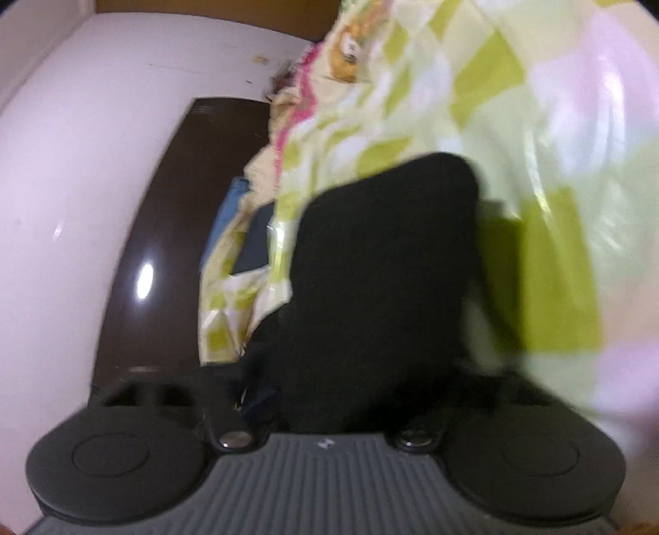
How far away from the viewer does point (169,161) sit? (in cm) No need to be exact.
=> 115
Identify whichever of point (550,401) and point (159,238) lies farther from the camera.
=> point (159,238)
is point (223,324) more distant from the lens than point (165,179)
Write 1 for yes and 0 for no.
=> 0
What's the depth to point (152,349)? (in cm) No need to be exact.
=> 94
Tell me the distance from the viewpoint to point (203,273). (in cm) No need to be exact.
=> 84
